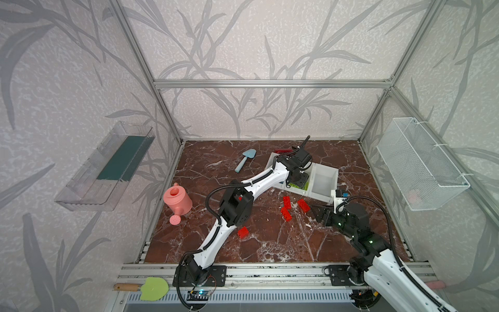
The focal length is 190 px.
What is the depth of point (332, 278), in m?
0.740
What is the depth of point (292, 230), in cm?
86.9
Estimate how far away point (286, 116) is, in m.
1.145
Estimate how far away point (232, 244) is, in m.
0.832
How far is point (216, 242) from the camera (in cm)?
61.4
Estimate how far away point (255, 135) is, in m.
1.249
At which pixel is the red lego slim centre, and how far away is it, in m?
(285, 213), 0.894 m
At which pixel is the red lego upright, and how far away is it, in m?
(287, 204), 0.929 m
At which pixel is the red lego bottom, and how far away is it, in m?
(243, 232), 0.840 m
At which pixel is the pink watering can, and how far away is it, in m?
(176, 196), 0.850 m
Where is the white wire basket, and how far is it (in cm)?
(414, 175), 81.5 cm
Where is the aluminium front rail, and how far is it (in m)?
(251, 275), 0.764 m
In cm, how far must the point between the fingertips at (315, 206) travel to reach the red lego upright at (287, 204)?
15.5
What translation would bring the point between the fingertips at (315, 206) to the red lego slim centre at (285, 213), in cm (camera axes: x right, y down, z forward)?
-11.9, 5.2, 7.6
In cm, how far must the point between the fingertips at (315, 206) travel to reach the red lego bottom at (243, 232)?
33.3
